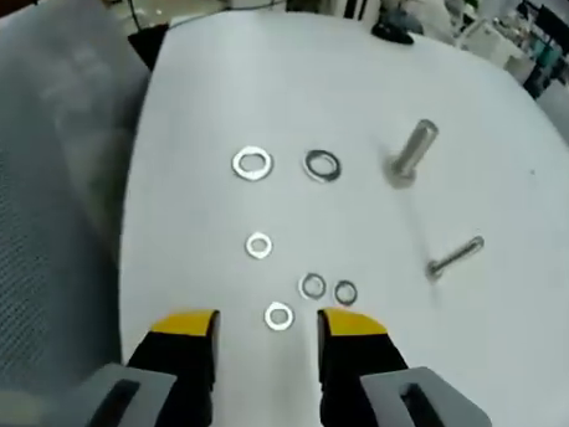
closer to viewer the large steel washer located at <251, 161> vs the spot at pixel <449, 85>: the large steel washer located at <251, 161>
nearest to cam (the spot at pixel <155, 279>|the spot at pixel <359, 271>): the spot at pixel <155, 279>
Euclidean the spot at pixel <131, 189>–the large steel washer located at <251, 161>: 4.2 inches
